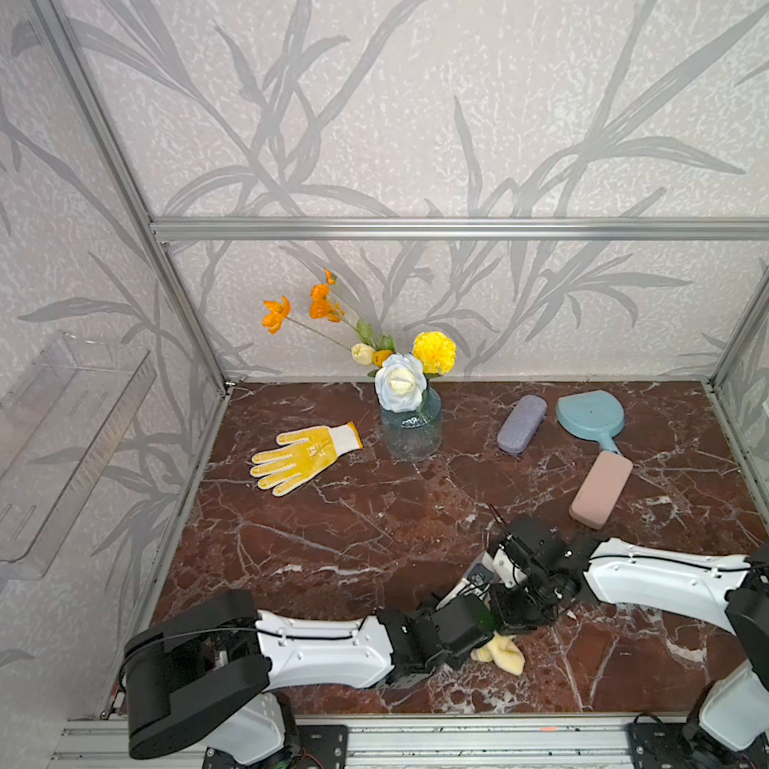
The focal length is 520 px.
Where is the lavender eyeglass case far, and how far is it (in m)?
(525, 416), 1.123 m
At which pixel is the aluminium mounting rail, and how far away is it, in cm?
(386, 753), 76.5 cm
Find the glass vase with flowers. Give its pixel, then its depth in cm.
(409, 400), 78.0 cm
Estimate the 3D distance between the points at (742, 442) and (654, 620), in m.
0.521
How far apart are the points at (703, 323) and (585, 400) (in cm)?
30.9
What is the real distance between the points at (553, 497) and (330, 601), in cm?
46.3
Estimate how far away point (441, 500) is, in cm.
102.5
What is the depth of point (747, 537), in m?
0.979
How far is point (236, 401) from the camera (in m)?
1.209
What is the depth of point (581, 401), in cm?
118.8
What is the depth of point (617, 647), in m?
0.852
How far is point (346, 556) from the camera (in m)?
0.953
